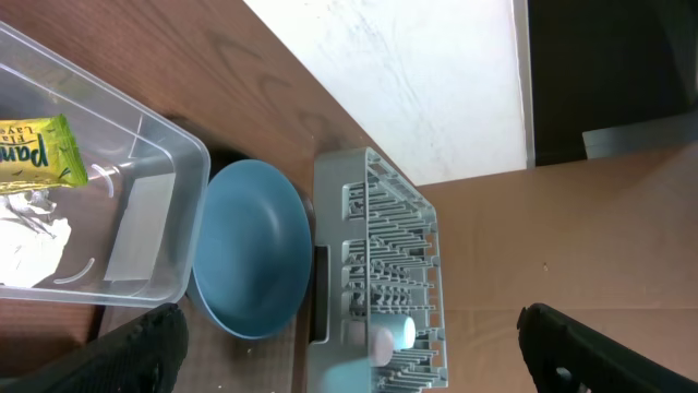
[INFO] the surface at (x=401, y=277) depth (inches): 27.9
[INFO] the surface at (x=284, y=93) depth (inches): 23.0
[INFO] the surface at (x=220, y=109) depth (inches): 17.8
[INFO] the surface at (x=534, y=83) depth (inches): 28.3
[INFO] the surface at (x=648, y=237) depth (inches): 34.5
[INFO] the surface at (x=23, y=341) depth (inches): 9.7
